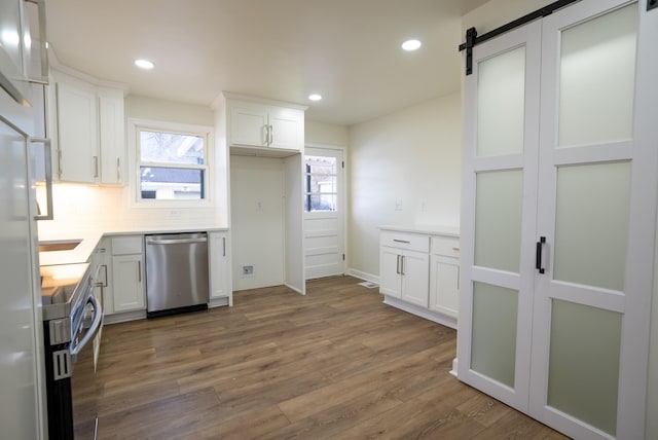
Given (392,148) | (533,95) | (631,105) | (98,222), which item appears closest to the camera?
(631,105)

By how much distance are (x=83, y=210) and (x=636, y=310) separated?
4.66 metres

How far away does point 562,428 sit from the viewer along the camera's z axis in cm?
181

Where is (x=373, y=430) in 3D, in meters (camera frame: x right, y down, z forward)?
(0.25, 1.17, 1.84)

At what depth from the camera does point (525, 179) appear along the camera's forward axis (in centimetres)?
193

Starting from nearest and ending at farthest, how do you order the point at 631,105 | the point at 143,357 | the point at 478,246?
the point at 631,105, the point at 478,246, the point at 143,357

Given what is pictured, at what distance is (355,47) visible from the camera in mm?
2752

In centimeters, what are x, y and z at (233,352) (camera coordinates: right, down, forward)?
(-80, 111, 279)

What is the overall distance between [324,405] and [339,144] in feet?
13.7

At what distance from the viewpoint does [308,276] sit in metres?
5.25

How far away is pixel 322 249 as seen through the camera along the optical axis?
17.5ft

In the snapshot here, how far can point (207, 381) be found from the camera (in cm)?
233

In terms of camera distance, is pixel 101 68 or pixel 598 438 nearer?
pixel 598 438

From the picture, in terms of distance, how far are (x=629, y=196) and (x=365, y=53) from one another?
217 cm

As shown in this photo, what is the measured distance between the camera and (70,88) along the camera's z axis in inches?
124

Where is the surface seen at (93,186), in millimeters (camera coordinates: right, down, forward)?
(-2608, -369, 3652)

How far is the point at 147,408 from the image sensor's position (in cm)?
204

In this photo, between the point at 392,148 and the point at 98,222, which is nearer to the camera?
the point at 98,222

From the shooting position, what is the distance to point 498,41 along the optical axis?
2041mm

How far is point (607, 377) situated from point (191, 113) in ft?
15.0

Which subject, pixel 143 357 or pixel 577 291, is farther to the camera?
pixel 143 357

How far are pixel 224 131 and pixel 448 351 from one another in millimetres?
3298

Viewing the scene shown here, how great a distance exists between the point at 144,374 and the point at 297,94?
10.3 feet
